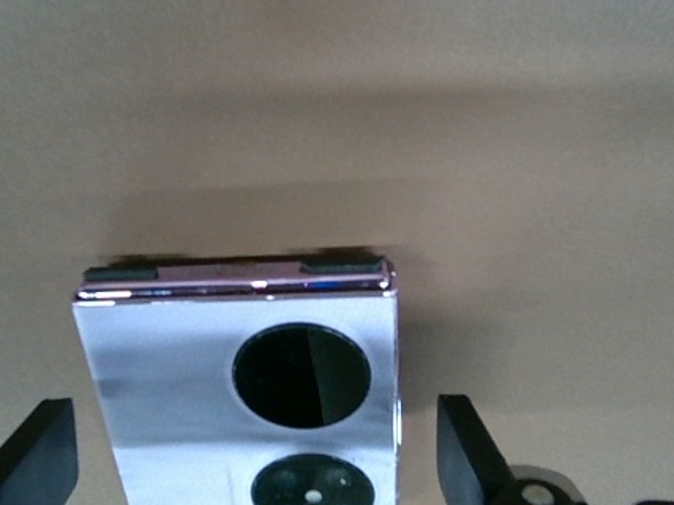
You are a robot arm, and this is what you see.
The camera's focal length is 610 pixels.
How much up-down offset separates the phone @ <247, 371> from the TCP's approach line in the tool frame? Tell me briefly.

Just 1.9 cm up.

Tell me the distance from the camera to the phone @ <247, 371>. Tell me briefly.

Its depth is about 14.3 cm.

